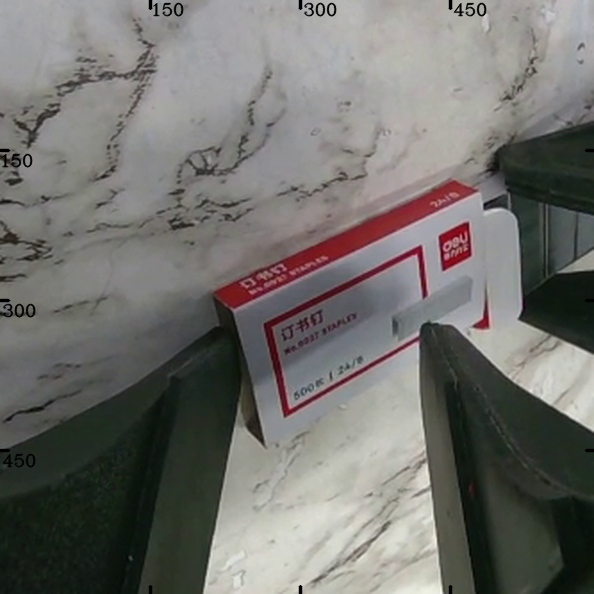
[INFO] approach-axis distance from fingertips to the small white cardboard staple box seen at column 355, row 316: 8mm
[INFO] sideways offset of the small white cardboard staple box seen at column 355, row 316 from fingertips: 6mm right
